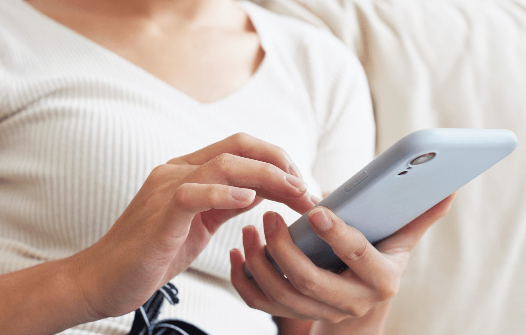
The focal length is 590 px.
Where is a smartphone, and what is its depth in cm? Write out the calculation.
Position in the image: (405, 185)
Edge pixels: (247, 273), (508, 130)
Apparent size = sqrt((508 - 247)**2 + (273 - 130)**2) = 298 px
True size ~ 15.8 cm
Depth = focal length * true size / apparent size = 590 * 15.8 / 298 = 31.3 cm
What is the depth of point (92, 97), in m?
0.455
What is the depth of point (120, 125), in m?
0.441
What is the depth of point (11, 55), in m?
0.455
